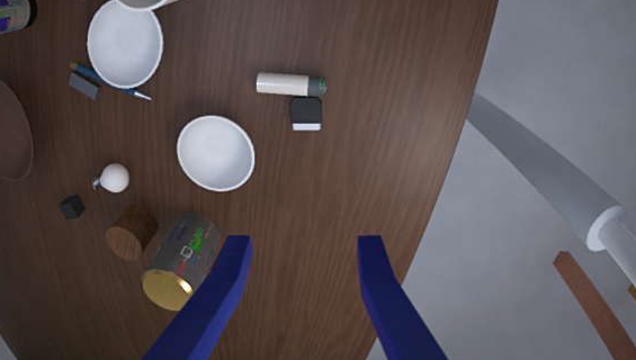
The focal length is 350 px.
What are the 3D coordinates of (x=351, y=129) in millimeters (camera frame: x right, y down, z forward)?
(38, -56, 388)

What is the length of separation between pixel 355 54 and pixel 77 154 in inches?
15.61

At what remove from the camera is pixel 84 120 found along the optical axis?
0.391m

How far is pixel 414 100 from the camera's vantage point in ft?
1.209

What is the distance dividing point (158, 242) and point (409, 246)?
14.14 inches

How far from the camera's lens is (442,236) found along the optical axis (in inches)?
61.17

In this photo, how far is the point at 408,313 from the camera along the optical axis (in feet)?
0.320

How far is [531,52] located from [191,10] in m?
1.303

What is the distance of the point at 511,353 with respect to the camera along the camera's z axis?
2.070m

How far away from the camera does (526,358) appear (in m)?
2.120

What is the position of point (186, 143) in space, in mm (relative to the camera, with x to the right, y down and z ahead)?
(-150, -40, 381)

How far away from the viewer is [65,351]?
696mm

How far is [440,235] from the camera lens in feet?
5.088
